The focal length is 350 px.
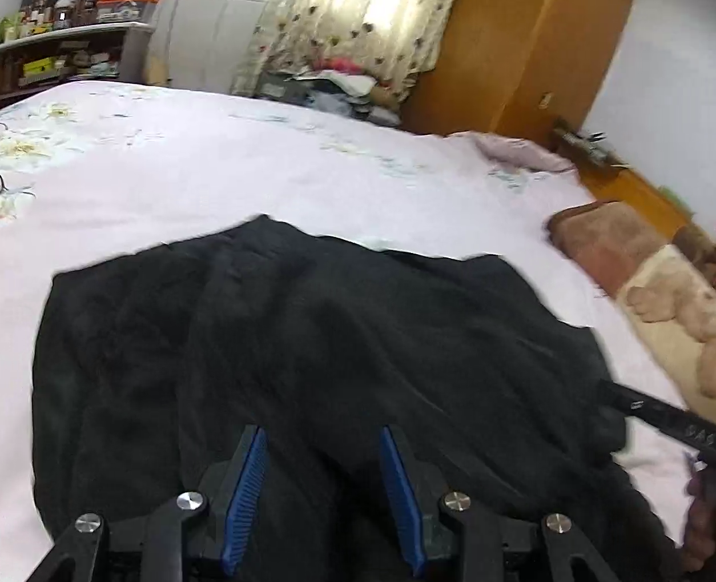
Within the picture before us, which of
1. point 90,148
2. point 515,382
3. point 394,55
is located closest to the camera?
point 515,382

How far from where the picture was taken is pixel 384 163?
0.740 m

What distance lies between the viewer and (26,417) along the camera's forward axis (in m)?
0.118

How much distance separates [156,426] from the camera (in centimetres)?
11.4

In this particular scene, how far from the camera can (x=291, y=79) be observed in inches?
57.28

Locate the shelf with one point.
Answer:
(60,59)

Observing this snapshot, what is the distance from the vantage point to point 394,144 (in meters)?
0.949

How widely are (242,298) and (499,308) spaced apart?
6.76 inches

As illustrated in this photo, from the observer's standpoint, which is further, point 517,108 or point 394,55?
point 394,55

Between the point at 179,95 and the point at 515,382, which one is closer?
the point at 515,382

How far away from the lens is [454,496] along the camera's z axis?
7.2cm

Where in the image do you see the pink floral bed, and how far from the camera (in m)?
(153, 168), 0.368 m

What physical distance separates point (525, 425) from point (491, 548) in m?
0.129

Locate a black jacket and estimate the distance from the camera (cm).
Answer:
(324, 349), 15.3 cm

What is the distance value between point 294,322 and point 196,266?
0.210 feet

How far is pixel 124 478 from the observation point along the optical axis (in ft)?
0.313

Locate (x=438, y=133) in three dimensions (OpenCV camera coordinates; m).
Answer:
(0.414, -0.790, 1.601)

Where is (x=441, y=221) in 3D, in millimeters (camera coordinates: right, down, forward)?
(141, -119, 571)

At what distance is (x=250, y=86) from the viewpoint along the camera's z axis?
4.691ft

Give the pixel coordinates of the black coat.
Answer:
(353, 349)

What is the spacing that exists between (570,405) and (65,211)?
0.447m
